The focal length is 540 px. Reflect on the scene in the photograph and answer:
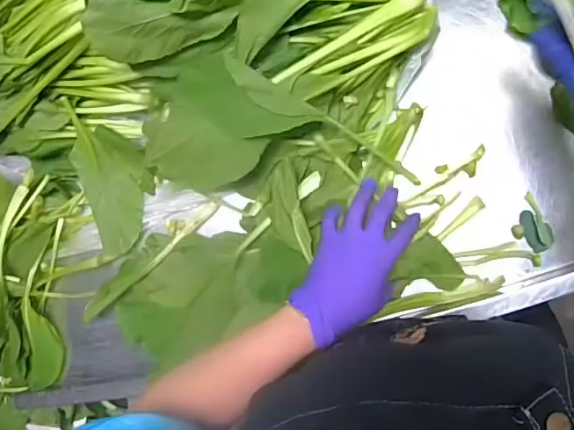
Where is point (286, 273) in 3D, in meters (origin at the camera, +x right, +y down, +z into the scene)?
(0.000, 0.056, 0.526)

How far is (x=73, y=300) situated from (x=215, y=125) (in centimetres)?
32.4

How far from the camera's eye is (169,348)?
22.57 inches

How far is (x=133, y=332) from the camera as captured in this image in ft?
1.953

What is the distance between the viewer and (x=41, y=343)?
2.026 feet

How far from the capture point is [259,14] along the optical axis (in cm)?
46.4

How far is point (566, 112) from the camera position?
52.2 cm

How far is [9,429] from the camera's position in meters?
0.892

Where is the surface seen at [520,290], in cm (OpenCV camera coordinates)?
(24.1, 7.6, 51.5)

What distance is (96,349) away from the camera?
618 millimetres

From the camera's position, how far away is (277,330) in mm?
444

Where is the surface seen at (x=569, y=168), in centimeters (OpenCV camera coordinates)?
(30.5, -4.8, 52.5)

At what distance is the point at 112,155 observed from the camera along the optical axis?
1.924 feet
